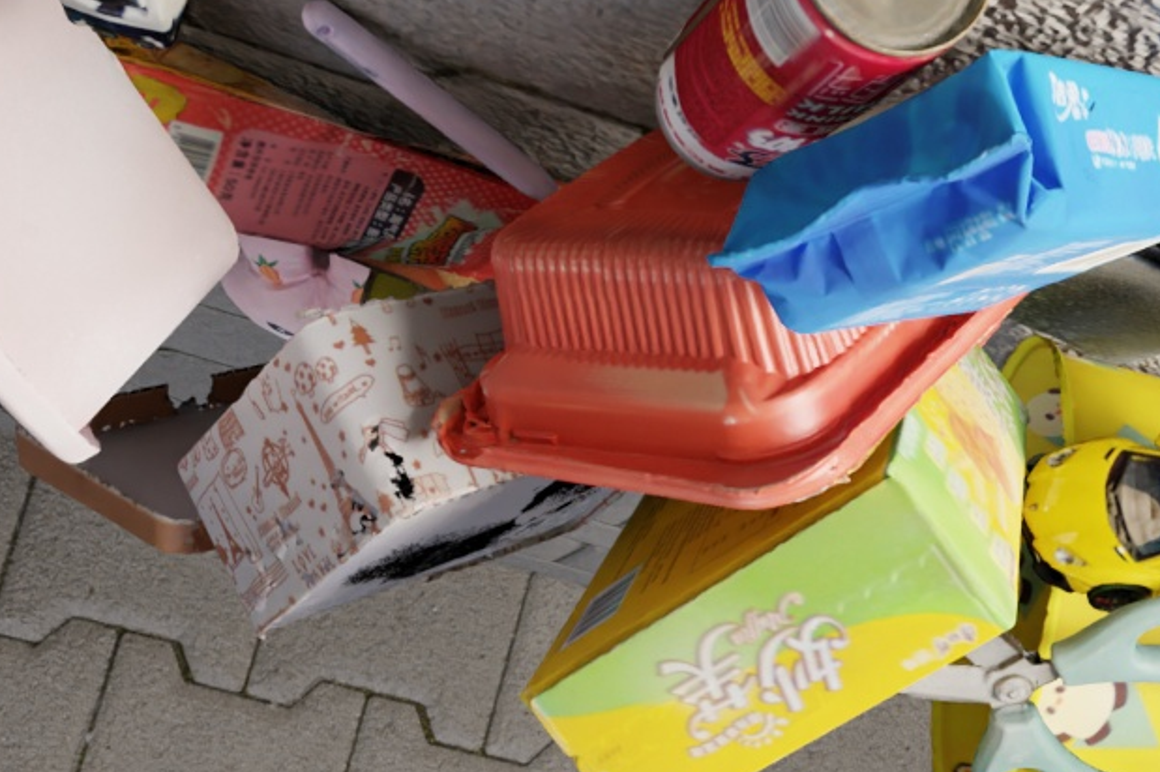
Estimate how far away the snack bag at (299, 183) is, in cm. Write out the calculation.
Edge pixels: (117, 51), (519, 216)
Actual span: about 18.3 cm
Span in pixels = sqrt((519 - 117)^2 + (216 - 51)^2) = 435 px
Focal length: about 1720 px
Depth = focal length * actual span / span in pixels = 1720 * 18.3 / 435 = 72.4 cm
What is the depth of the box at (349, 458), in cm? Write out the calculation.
Edge pixels: (41, 478), (496, 296)
Actual span: about 20.4 cm
Span in pixels = sqrt((496 - 41)^2 + (478 - 296)^2) = 490 px
Depth = focal length * actual span / span in pixels = 1720 * 20.4 / 490 = 71.6 cm
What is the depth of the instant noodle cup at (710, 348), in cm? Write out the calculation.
Edge pixels: (492, 243), (891, 431)
Actual span: about 14.8 cm
Span in pixels = sqrt((891 - 492)^2 + (431 - 243)^2) = 441 px
Depth = focal length * actual span / span in pixels = 1720 * 14.8 / 441 = 57.7 cm
